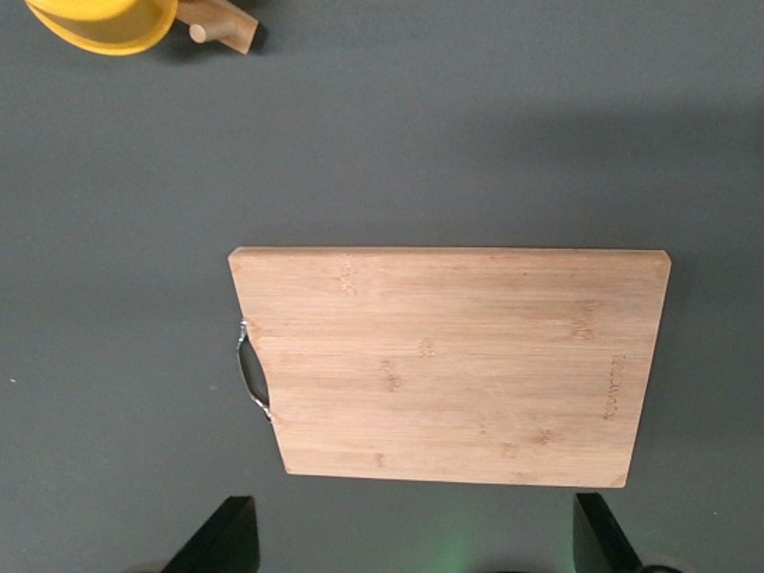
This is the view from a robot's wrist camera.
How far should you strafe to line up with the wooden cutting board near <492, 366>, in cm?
About 4.4 cm right.
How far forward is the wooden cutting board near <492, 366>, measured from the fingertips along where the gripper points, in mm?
The wooden cutting board near <492, 366>: 283 mm.
